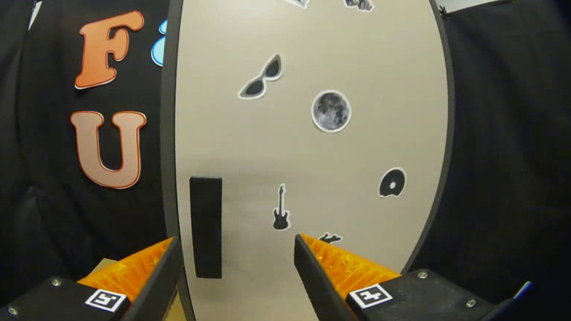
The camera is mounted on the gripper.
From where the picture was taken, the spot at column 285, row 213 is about 11 inches away.
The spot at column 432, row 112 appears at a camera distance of 11 inches.
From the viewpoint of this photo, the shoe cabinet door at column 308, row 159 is 10 inches away.
